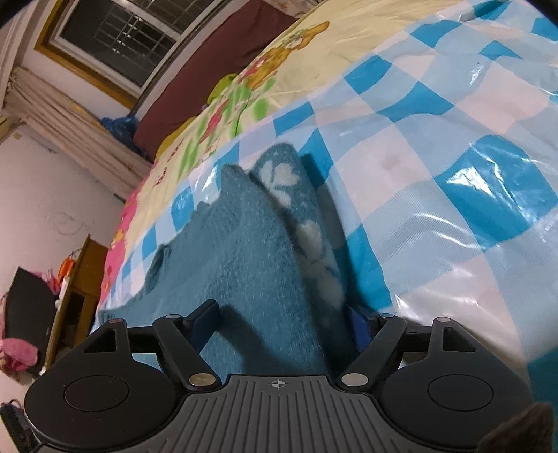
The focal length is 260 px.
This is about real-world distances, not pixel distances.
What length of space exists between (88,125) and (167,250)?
7.215 feet

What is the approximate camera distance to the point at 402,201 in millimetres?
131

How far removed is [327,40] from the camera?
385mm

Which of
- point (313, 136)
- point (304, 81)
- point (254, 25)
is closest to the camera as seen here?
point (313, 136)

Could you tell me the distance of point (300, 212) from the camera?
165 millimetres

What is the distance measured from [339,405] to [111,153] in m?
2.429

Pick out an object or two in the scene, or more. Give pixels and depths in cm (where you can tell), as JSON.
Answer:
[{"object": "checked sheet", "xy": [453, 174], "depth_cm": 11.7}, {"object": "window", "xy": [115, 38]}, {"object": "sweater", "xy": [237, 251]}]

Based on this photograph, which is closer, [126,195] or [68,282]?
[68,282]

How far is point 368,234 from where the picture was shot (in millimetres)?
145

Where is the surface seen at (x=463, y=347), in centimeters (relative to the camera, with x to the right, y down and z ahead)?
(6.0, 3.5, 6.4)

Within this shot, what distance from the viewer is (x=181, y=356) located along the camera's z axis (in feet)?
0.214

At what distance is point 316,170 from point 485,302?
15.6 centimetres

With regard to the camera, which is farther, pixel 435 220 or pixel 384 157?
pixel 384 157

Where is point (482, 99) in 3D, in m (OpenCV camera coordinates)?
(0.136, -0.096, 0.115)

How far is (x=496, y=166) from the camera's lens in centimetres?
9.8

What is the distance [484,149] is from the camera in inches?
4.14

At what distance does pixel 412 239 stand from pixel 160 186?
2.468 feet

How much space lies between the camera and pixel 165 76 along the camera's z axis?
1.626m
